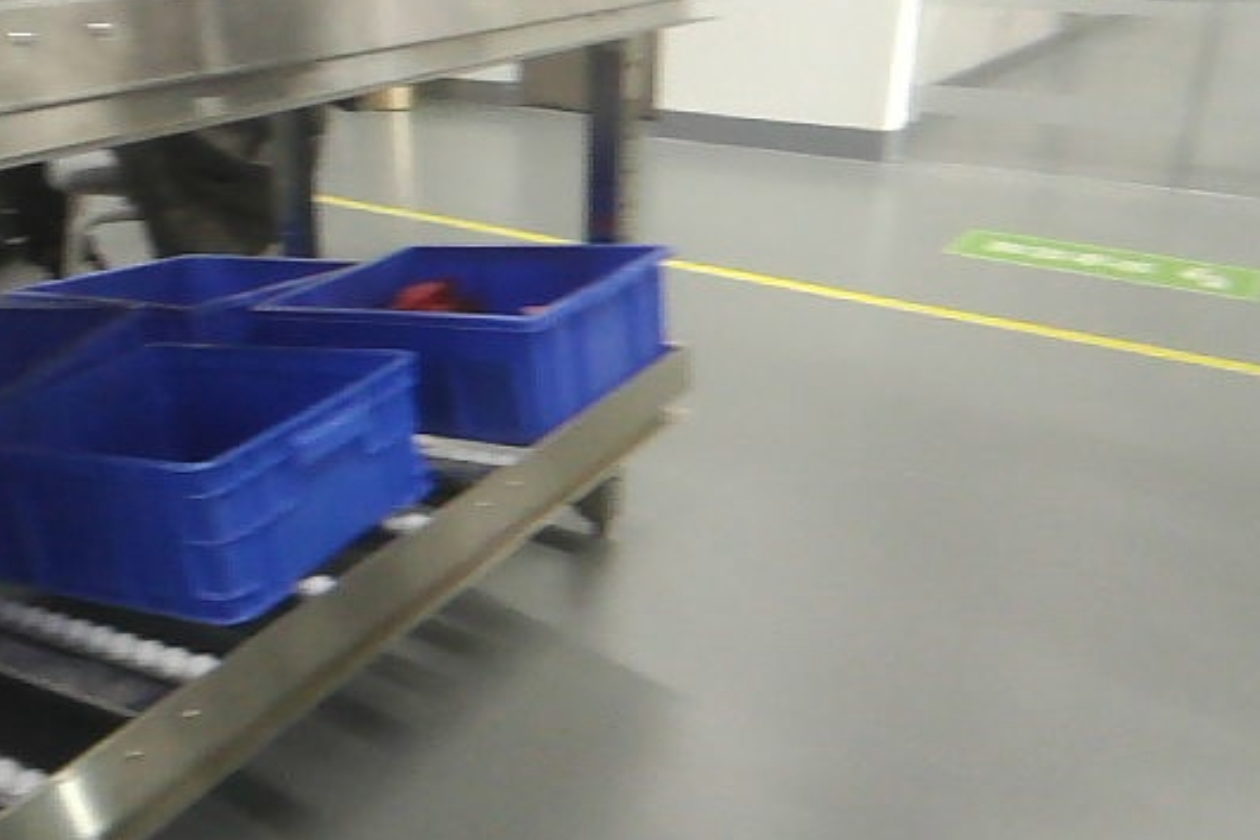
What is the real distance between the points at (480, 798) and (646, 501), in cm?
78.0
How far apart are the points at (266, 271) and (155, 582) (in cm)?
96.5
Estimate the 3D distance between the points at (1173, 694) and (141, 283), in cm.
171.2
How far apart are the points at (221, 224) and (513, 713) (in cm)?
144.9
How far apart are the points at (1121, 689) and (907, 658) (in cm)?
26.4
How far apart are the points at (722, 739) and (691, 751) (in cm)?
5.4
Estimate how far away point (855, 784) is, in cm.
135.6
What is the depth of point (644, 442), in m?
1.567
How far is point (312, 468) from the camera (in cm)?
112.6
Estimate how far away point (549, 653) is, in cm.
159.6
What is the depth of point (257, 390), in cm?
141.6
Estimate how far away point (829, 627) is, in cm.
163.4
